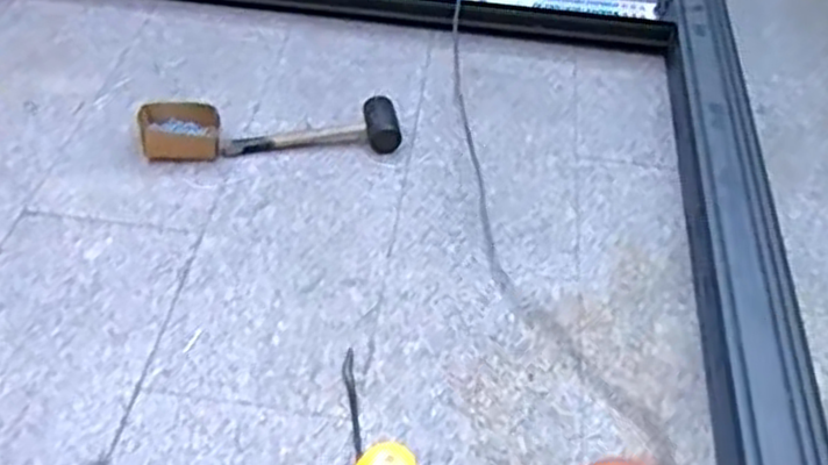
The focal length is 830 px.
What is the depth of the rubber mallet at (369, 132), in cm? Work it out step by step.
Edges: (223, 156), (394, 106)
Actual span ≈ 31.4 cm
Span in pixels = √((394 − 223)² + (156 − 106)²) = 178 px
Distance = focal length × actual span ÷ span in pixels = 830 × 31.4 ÷ 178 = 146.4 cm
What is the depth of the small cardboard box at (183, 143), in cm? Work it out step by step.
Edges: (138, 125), (220, 125)
Actual span ≈ 14.3 cm
Span in pixels = 220 − 138 = 82 px
Distance = focal length × actual span ÷ span in pixels = 830 × 14.3 ÷ 82 = 144.7 cm
